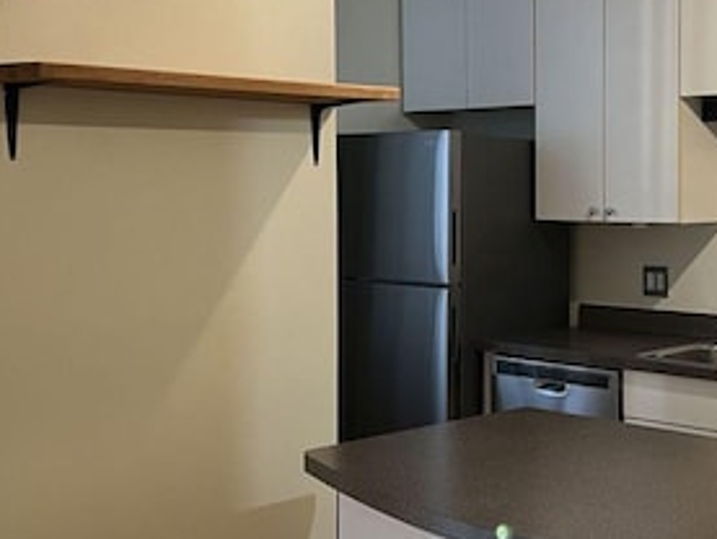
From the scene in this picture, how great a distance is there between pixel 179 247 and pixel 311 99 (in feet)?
1.74

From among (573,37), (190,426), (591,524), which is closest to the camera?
(591,524)

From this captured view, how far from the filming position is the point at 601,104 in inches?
177

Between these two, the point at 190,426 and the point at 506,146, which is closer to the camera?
the point at 190,426

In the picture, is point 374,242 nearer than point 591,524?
No

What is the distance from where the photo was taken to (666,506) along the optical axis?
2.17m

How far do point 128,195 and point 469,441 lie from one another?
3.98ft

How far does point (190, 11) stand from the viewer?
351 centimetres

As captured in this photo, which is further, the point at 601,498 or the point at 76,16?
the point at 76,16

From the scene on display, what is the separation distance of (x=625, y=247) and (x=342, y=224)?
42.3 inches

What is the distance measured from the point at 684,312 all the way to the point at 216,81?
2.23 m

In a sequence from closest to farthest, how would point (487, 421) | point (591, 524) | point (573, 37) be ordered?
point (591, 524), point (487, 421), point (573, 37)

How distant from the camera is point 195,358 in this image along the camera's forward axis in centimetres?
361

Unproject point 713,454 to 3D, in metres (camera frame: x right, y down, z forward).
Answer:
(0.71, 0.37, 2.58)

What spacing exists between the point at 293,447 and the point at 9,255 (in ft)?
3.38

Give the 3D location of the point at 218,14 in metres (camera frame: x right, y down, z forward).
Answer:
(-0.37, -0.69, 3.57)

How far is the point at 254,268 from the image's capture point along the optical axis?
3.71 metres

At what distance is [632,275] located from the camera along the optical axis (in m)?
4.89

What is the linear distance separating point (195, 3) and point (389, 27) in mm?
1874

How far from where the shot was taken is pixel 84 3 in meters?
3.32

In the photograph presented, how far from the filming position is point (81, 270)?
3.37 m

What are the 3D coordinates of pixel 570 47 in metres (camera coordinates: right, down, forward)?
(0.75, -0.79, 4.59)

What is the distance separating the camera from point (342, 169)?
194 inches
